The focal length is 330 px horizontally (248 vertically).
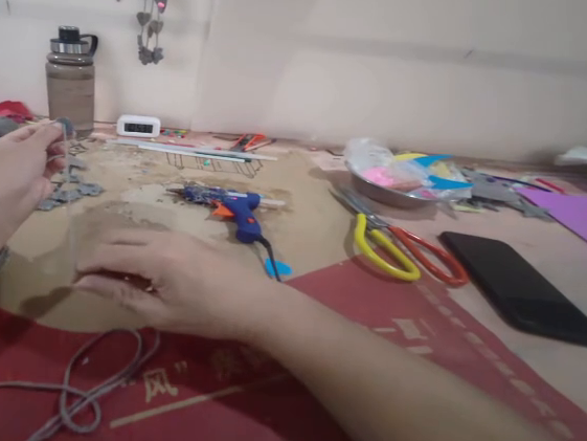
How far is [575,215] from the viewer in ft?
2.476

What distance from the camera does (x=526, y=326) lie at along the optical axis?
17.59 inches

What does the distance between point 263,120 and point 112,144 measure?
337 mm

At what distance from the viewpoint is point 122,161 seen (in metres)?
0.471

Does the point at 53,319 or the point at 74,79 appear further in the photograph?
the point at 74,79

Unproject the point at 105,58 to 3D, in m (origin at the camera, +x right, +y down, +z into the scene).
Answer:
(-0.327, -0.388, 0.477)

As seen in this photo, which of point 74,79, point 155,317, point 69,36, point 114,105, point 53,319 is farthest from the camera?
point 114,105

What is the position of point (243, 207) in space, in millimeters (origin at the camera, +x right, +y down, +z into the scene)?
(-60, -19, 424)

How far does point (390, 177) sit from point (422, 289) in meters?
0.239

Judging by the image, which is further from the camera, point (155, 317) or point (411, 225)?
point (411, 225)

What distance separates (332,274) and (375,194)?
275 millimetres

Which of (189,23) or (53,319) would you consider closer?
(53,319)

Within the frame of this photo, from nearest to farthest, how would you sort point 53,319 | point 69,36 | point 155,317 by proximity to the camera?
1. point 155,317
2. point 53,319
3. point 69,36

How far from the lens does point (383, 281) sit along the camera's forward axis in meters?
0.419

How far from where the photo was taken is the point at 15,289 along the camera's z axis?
0.813 ft

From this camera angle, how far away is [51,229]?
1.015 ft

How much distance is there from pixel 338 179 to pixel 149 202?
352mm

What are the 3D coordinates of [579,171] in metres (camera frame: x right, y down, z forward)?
(0.626, -0.176, 1.030)

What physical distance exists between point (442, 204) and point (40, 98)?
2.594ft

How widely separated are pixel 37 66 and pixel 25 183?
0.502m

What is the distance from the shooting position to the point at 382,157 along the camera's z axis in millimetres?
639

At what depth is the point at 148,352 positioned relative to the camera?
254 mm

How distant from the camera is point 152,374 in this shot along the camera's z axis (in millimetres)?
246
